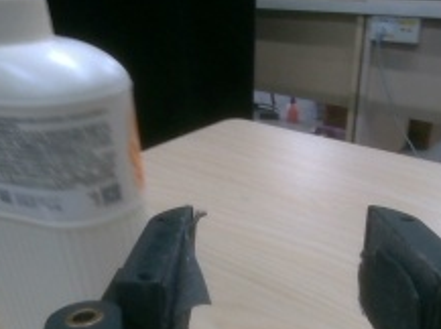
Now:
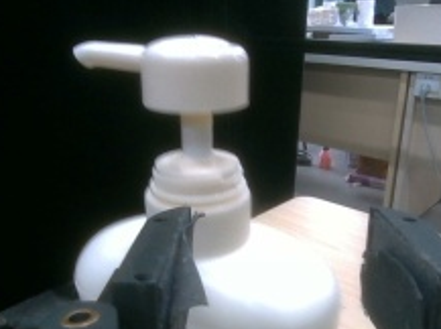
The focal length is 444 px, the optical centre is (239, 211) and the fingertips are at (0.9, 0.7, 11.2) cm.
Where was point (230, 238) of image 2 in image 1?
[22, 29]
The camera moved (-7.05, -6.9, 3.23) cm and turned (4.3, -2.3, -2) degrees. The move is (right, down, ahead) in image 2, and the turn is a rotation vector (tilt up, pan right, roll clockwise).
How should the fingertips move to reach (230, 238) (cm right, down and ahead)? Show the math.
In image 1: (22, 29)
Lens distortion: small
Corrected for the turn = (22, 29) rotated by (-4.3, 2.3, 2) degrees = (55, 63)
Shift in x = 55 - 230 = -175 px
Pixels from centre = 55 - 239 = -184 px
Depth = (focal length * move right - pixels from centre * move ahead) / shift = (444 * (-7.05) - (-184) * 3.23) / (-175) = (-3130.2 - (-594.32)) / (-175) = -2535.88 / (-175) = 14.5 cm
Right of the camera = (x - centre x) * depth / focal length = (230 - 239) * 14.5 / 444 = -0.3 cm
Down from the camera = (y - centre y) * depth / focal length = (238 - 211) * 14.5 / 444 = 0.9 cm
Offset = (right, down, depth) - fingertips = (-0.3, 0.9, 14.5) - (0.9, 0.7, 11.2) = (-1.2, 0.2, 3.3) cm
Between the fingers? no
